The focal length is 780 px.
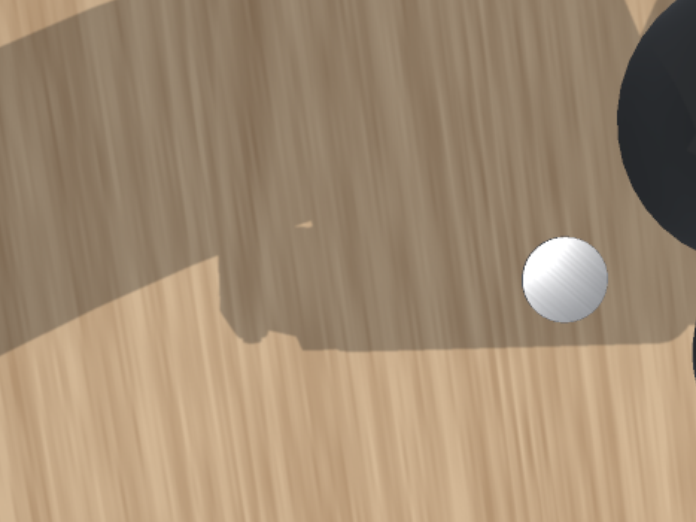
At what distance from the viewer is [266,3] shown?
0.701 feet

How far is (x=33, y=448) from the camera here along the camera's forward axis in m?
0.228

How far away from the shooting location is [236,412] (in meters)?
0.222

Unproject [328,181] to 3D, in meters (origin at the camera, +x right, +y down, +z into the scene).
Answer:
(-0.005, -0.022, 0.215)

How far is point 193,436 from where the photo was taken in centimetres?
22.4

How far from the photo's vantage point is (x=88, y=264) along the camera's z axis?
0.223 metres

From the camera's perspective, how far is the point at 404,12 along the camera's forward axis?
21.0 centimetres

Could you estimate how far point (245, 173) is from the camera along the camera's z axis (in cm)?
21.7

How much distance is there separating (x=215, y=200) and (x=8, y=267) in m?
0.059

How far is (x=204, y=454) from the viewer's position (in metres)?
0.224

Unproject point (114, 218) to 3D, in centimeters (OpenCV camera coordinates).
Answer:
(-6.2, -1.2, 22.2)

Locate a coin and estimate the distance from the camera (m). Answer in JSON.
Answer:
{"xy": [564, 279], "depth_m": 0.208}
